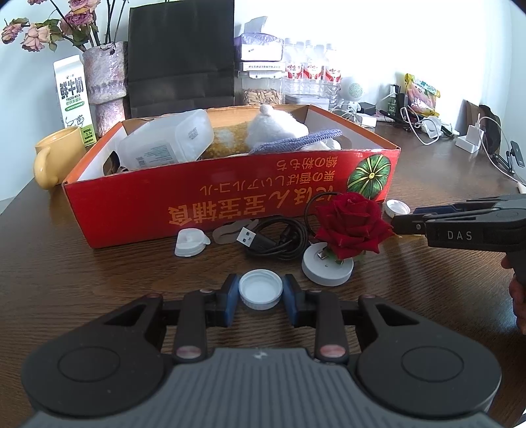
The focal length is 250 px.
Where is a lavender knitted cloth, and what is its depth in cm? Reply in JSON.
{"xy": [289, 145], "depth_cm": 19.6}
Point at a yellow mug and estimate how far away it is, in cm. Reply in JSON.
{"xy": [61, 150], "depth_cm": 28.4}
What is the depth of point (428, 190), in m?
0.310
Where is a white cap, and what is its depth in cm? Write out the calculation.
Pixel: (192, 241)
Opposite edges: (176, 242), (210, 242)
Size in pixels = 210 − 176 = 34 px
Actual size ≈ 2.9 cm
Depth = focal length × actual size / size in pixels = 250 × 2.9 / 34 = 21.3 cm
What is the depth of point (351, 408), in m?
0.038
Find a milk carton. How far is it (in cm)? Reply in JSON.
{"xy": [74, 98], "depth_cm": 38.2}
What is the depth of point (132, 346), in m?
0.056
